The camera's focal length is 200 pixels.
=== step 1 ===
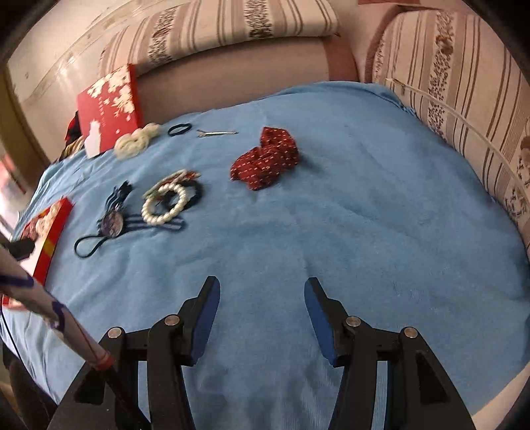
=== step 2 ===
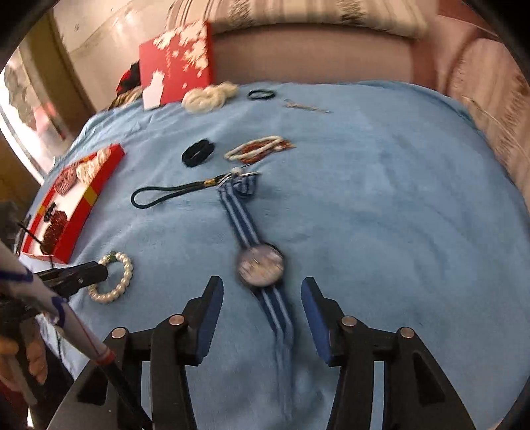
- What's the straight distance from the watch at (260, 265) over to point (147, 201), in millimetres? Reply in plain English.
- Just about 179 mm.
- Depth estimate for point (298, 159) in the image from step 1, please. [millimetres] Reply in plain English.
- It's about 234 mm away.
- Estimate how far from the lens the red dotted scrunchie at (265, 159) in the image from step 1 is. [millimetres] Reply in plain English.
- Depth: 210 mm.
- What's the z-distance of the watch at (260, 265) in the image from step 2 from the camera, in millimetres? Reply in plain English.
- Depth: 157 mm.
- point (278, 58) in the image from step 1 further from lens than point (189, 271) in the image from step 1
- yes
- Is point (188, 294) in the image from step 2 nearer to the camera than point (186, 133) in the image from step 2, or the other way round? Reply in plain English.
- The closer one is point (188, 294) in the image from step 2.
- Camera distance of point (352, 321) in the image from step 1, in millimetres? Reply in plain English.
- Maybe 73 mm.
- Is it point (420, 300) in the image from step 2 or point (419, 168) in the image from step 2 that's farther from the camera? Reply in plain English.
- Point (419, 168) in the image from step 2 is farther.
